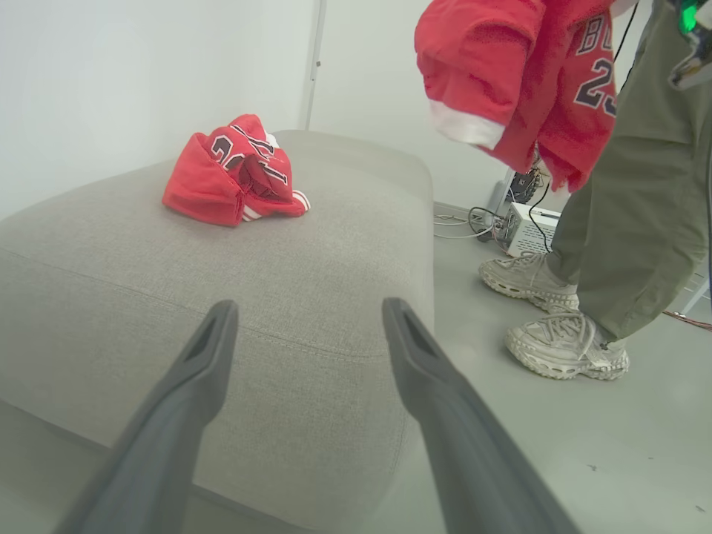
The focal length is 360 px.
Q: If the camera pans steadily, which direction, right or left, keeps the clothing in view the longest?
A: right
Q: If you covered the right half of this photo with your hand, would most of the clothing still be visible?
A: no
